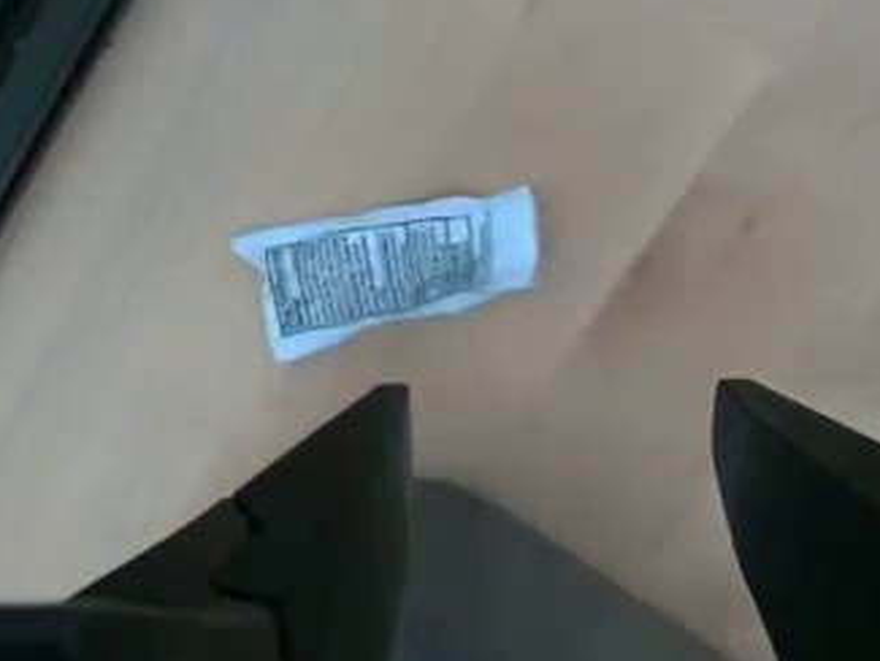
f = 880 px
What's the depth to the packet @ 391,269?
17.7 cm

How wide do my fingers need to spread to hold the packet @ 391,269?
2.3 cm

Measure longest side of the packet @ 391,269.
5.8 cm

